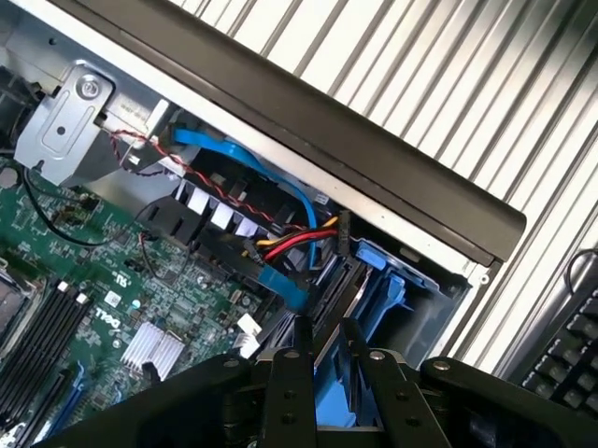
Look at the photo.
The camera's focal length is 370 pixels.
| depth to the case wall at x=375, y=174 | 7.6 in. |
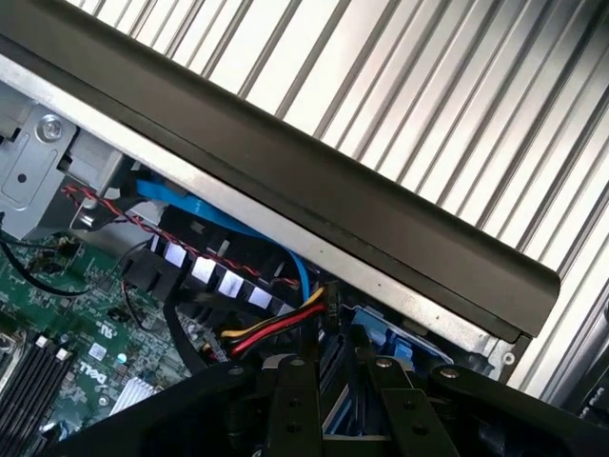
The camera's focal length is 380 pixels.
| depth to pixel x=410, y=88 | 13.3 in. |
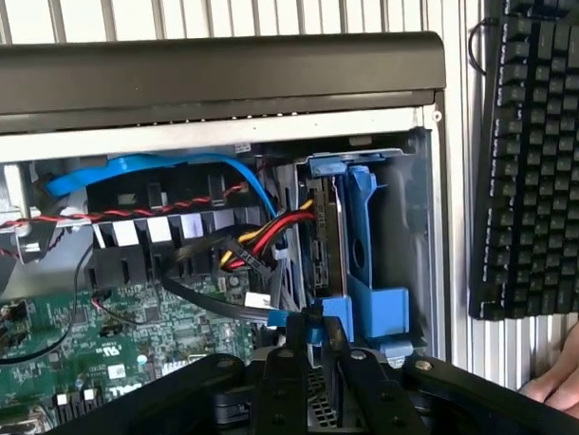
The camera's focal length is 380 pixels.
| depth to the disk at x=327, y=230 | 7.9 in. |
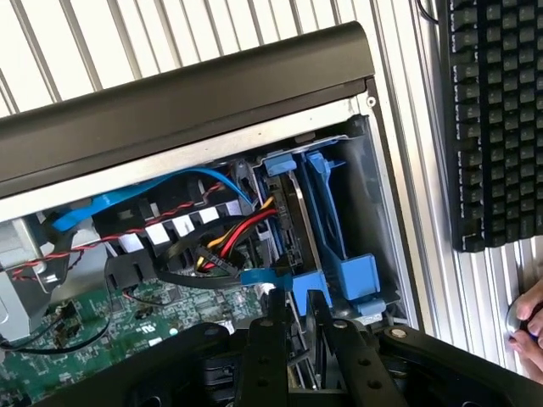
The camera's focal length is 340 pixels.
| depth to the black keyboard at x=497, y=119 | 13.1 in. |
